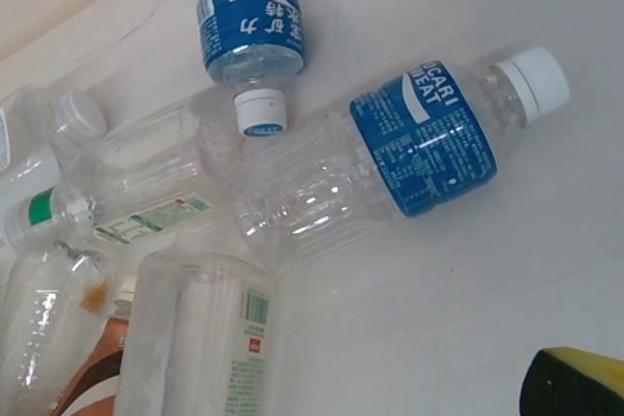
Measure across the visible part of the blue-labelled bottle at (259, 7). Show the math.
Real size ≈ 6.2 cm
Opposite edges: (199, 15), (299, 3)
Size in the image = sqrt((299 - 199)^2 + (15 - 3)^2) = 101 px
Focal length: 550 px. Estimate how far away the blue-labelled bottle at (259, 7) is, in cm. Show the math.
Distance from the camera = focal length * real size / size in the image = 550 * 6.2 / 101 = 33.8 cm
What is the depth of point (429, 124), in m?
0.234
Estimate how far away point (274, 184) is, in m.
0.258
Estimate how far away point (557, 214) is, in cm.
25.1
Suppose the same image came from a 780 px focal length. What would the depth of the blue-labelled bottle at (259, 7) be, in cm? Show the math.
Distance from the camera = focal length * real size / size in the image = 780 * 6.2 / 101 = 47.9 cm
